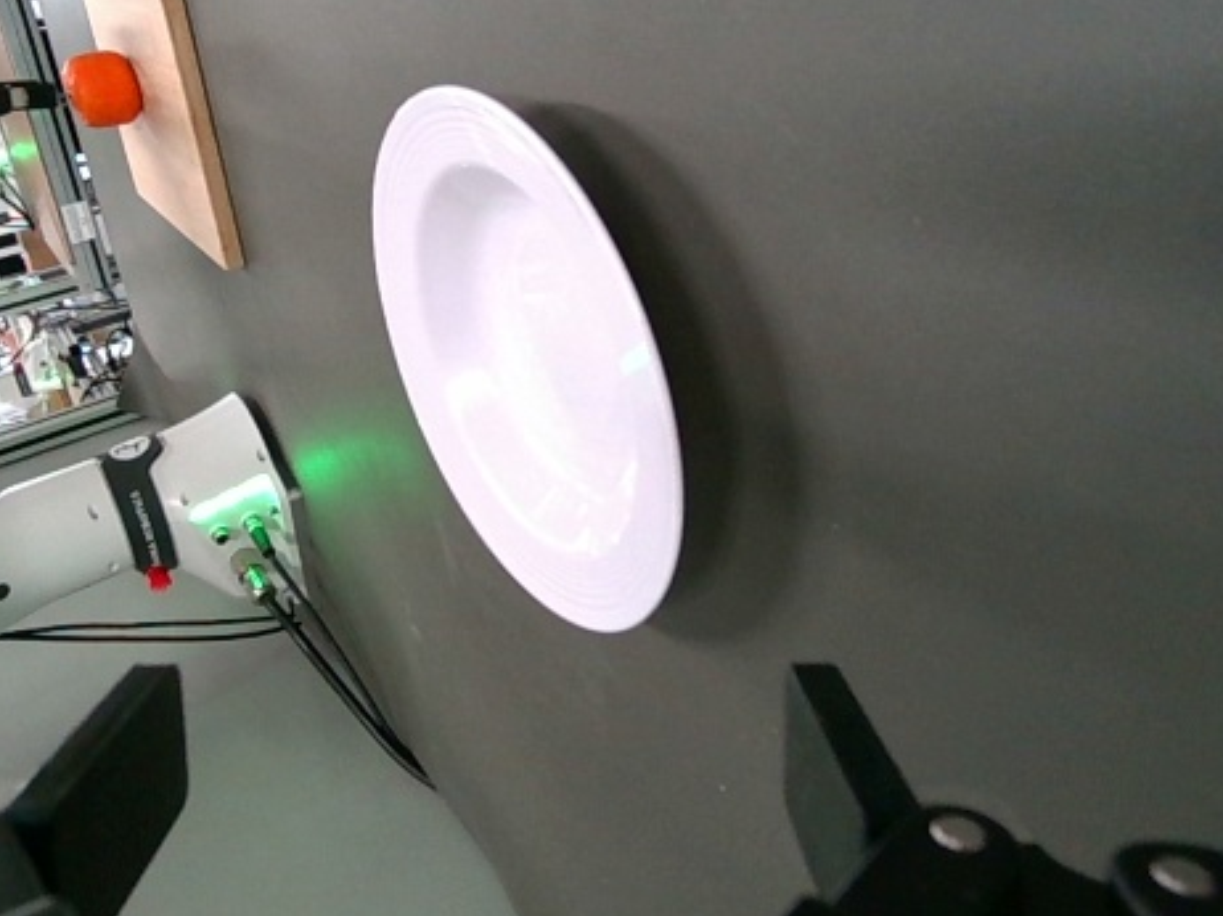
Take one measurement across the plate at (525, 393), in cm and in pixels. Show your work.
Actual span ≈ 20.6 cm
Edges: (428, 92), (629, 627)
Span in pixels = √((629 − 428)² + (627 − 92)²) = 572 px
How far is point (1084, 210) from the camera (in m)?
0.21
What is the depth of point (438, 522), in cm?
61.9
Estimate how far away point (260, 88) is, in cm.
65.5
